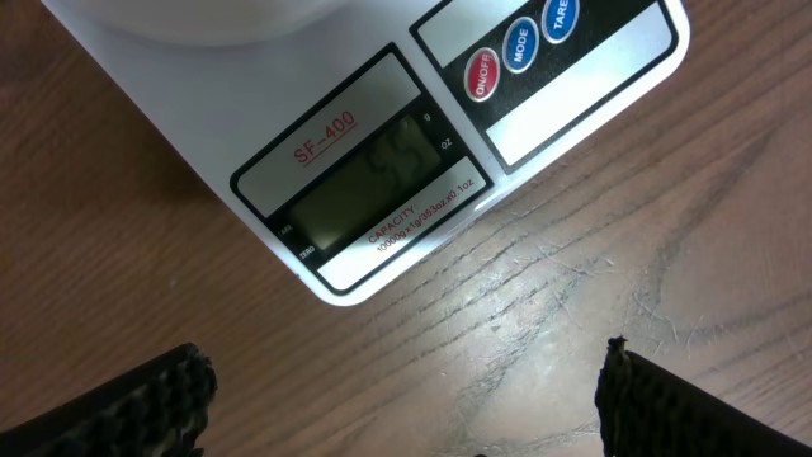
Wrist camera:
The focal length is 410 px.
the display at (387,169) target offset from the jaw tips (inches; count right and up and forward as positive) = (0, 1, 2)
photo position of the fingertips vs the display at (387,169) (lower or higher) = lower
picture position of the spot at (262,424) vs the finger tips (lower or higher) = lower
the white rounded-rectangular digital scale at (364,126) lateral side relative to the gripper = left
